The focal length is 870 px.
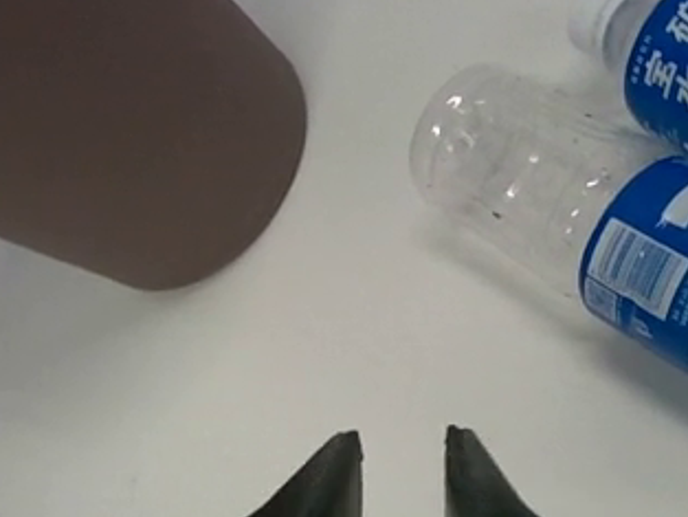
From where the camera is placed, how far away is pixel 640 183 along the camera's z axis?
283 millimetres

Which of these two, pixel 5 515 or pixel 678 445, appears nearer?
pixel 678 445

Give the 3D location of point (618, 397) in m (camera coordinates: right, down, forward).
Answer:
(0.105, 0.053, 0.320)

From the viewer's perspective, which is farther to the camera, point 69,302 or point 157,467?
point 69,302

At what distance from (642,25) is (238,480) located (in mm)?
262

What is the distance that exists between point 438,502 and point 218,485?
118 millimetres

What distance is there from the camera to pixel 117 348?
1.593 ft

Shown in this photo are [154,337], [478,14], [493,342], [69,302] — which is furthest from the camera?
[69,302]

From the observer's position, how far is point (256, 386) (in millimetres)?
421

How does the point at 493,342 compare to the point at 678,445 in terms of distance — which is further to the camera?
the point at 493,342

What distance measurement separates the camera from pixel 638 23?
32.3 cm

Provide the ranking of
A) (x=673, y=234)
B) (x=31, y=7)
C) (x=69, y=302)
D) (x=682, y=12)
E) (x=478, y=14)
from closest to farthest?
(x=673, y=234)
(x=682, y=12)
(x=31, y=7)
(x=478, y=14)
(x=69, y=302)

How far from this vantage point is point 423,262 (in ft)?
1.294

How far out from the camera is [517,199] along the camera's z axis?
0.317m

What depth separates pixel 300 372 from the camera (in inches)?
16.11

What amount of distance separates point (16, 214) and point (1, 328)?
0.184m

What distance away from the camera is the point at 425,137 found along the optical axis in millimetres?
350

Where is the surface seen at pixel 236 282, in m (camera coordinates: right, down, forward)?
(-0.054, 0.013, 0.454)

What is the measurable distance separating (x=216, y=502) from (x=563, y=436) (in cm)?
17.2

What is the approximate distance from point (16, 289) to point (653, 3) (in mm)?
410

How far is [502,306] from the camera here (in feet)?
1.191

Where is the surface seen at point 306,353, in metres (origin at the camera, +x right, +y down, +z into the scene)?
(-0.017, 0.045, 0.412)

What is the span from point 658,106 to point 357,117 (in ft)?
0.593
